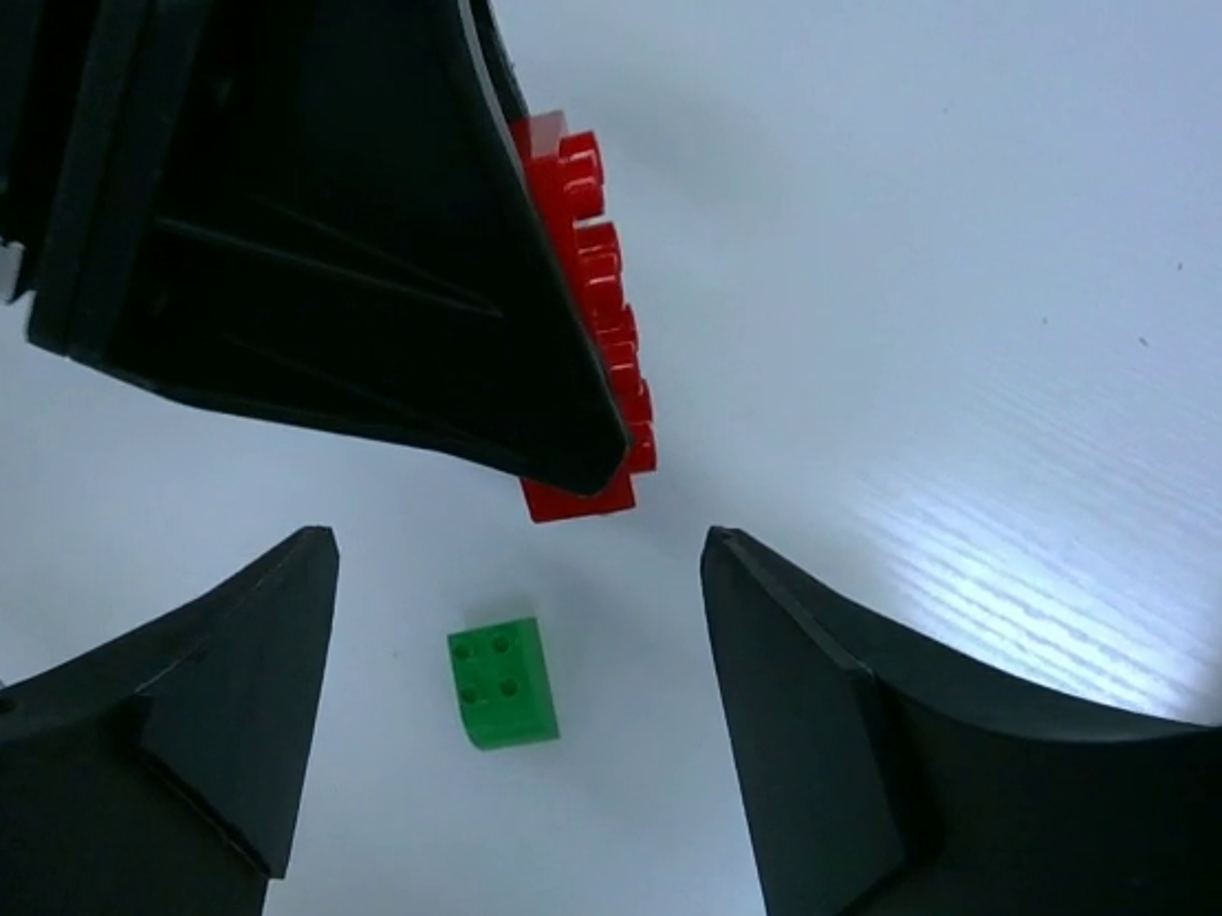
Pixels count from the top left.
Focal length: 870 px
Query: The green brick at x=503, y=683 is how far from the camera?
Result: 0.326 m
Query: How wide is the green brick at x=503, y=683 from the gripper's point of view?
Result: 0.035 m
